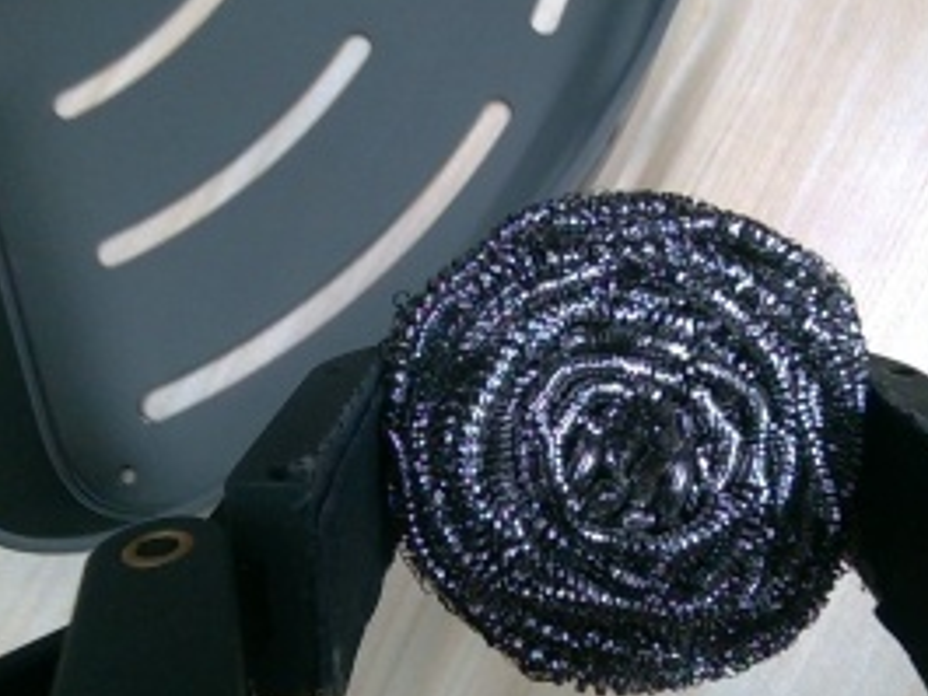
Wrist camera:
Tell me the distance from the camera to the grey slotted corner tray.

18.7 centimeters

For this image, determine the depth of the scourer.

8.3 centimeters

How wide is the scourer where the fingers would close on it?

5.3 centimeters

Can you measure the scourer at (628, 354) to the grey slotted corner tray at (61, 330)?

16.6 centimeters

